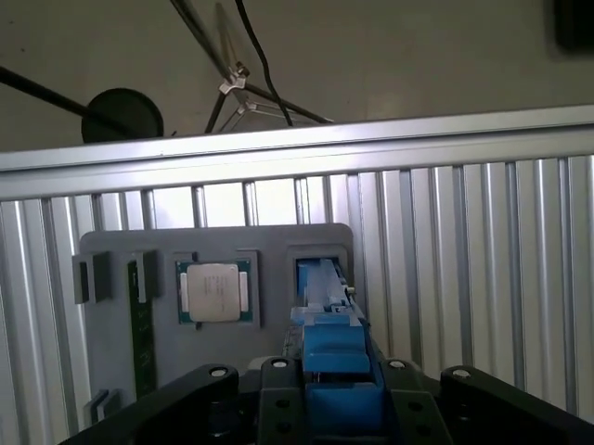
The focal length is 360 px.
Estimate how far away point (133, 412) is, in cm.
8.0
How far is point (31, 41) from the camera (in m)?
1.075
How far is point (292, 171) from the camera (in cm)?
27.6
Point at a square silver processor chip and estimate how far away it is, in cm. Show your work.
Pixel: (213, 283)
Opposite edges: (213, 263), (213, 321)
Span in the image = 321 - 263 = 58 px
Actual span ~ 4.2 cm
Distance from the camera = focal length * actual span / span in the image = 360 * 4.2 / 58 = 26.1 cm
